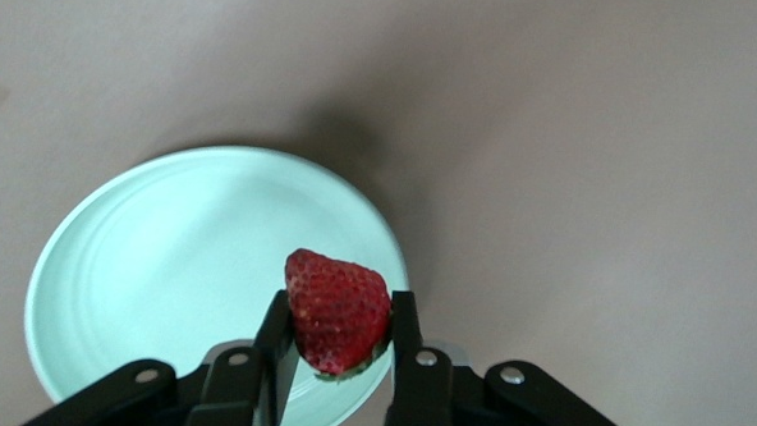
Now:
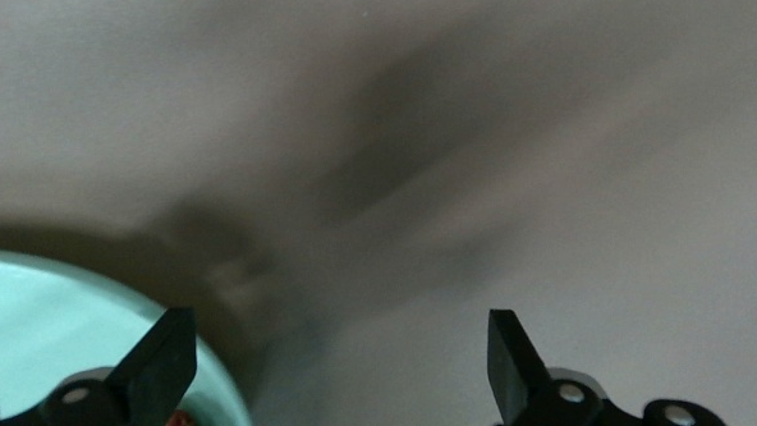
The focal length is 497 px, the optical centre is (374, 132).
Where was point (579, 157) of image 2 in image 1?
[571, 28]
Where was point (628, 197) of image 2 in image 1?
[614, 51]
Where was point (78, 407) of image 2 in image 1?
on the gripper
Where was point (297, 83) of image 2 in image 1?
[373, 16]
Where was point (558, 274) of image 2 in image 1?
[579, 118]
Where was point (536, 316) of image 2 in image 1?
[571, 154]
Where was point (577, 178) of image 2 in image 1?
[573, 43]
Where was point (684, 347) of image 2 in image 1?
[693, 162]
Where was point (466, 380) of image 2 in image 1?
[532, 214]
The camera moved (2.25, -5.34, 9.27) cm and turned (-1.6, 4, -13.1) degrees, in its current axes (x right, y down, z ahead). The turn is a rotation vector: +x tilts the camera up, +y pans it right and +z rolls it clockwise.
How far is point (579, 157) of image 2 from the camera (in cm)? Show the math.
Same point in image 1: (571, 28)
Lens distortion: small
Corrected for the turn = (571, 28) rotated by (1.6, -4, 13.1) degrees = (552, 59)
Shift in y = 59 - 157 = -98 px
Pixels from centre = 59 - 132 = -73 px
Depth = (focal length × move down - pixels from centre × move ahead) / shift = (497 × (-5.34) - (-73) × 9.27) / (-98) = (-2653.98 - (-676.71)) / (-98) = -1977.27 / (-98) = 20.2 cm
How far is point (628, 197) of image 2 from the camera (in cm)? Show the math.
Same point in image 1: (614, 51)
Lens distortion: small
Corrected for the turn = (614, 51) rotated by (1.6, -4, 13.1) degrees = (587, 91)
Shift in y = 91 - 197 = -106 px
Pixels from centre = 91 - 132 = -41 px
Depth = (focal length × move down - pixels from centre × move ahead) / shift = (497 × (-5.34) - (-41) × 9.27) / (-106) = (-2653.98 - (-380.07)) / (-106) = -2273.91 / (-106) = 21.5 cm
